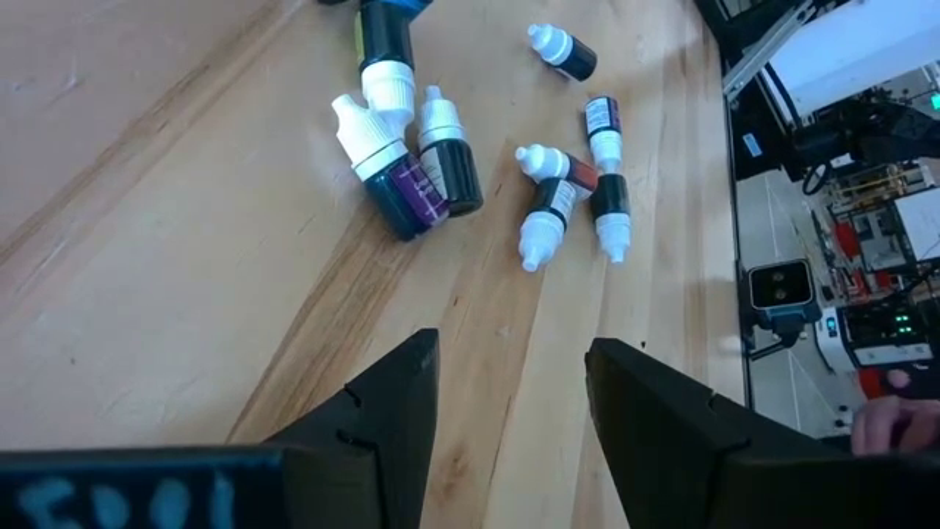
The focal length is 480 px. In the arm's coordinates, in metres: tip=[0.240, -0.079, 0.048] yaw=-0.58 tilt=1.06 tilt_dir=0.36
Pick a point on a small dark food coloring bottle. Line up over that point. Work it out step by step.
Small dark food coloring bottle: pixel (563, 50)
Spot straight below the gripper: (437, 370)
Offset right in the image ~ 0.042 m
Offset up in the image ~ 0.135 m
Image right, in the arm's axes = (cos(yaw), sin(yaw)) = (cos(-0.58), sin(-0.58)) = (0.836, -0.548)
Image up, in the arm's axes = (-sin(yaw), cos(yaw)) = (0.548, 0.836)
Move = offset right * image right + offset up * image up = 0.042 * (0.836, -0.548) + 0.135 * (0.548, 0.836) = (0.109, 0.090) m
Goal = tip + move = (0.240, -0.079) + (0.109, 0.090) = (0.349, 0.011) m
Length of the move = sqrt(0.109**2 + 0.090**2) = 0.141 m
Lined up already (within 0.02 m)? 0.141 >= 0.02, so no
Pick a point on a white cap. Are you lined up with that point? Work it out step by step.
White cap: pixel (387, 75)
Spot straight below the gripper: (437, 370)
Offset right in the image ~ -0.033 m
Offset up in the image ~ 0.070 m
Image right, in the arm's axes = (cos(yaw), sin(yaw)) = (cos(-0.58), sin(-0.58)) = (0.836, -0.548)
Image up, in the arm's axes = (-sin(yaw), cos(yaw)) = (0.548, 0.836)
Move = offset right * image right + offset up * image up = -0.033 * (0.836, -0.548) + 0.070 * (0.548, 0.836) = (0.011, 0.077) m
Goal = tip + move = (0.240, -0.079) + (0.011, 0.077) = (0.251, -0.002) m
Length of the move = sqrt(0.011**2 + 0.077**2) = 0.078 m
Lined up (within 0.02 m)? 0.078 >= 0.02, so no
